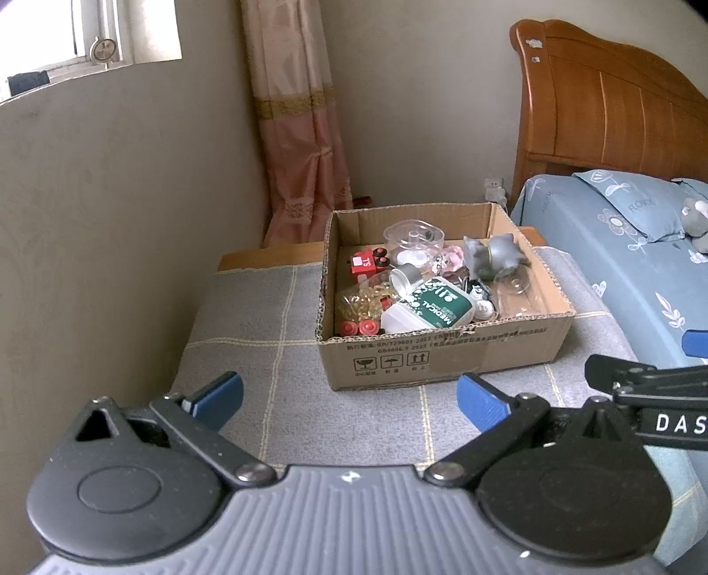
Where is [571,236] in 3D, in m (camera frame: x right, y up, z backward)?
(0.632, 0.175, -0.781)

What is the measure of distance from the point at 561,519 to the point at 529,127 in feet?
4.013

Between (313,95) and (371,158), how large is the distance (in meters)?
0.466

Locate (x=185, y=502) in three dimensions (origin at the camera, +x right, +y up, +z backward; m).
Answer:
(-0.031, -0.038, -0.047)

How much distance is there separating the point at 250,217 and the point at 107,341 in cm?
59.3

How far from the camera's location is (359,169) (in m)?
1.212

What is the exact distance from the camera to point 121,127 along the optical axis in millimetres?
306

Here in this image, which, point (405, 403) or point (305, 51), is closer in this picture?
point (405, 403)

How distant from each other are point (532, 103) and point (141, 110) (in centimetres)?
112.3

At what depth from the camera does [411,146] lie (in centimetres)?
114.9

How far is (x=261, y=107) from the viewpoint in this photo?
76.9 cm

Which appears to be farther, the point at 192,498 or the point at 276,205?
the point at 276,205

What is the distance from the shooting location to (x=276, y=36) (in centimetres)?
61.6

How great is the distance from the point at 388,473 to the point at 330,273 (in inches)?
12.81

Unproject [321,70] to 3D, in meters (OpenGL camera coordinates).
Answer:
(-0.080, 0.607, -0.727)

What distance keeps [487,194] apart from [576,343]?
1.095 meters

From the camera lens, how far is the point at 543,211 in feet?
3.035

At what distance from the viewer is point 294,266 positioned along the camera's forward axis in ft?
1.584

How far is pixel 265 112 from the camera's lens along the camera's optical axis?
775mm

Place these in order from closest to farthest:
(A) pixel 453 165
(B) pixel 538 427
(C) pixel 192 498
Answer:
1. (C) pixel 192 498
2. (B) pixel 538 427
3. (A) pixel 453 165

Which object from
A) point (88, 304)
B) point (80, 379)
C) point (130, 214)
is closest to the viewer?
point (80, 379)

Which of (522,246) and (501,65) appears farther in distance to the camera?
(501,65)

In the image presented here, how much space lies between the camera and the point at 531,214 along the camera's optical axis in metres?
1.001
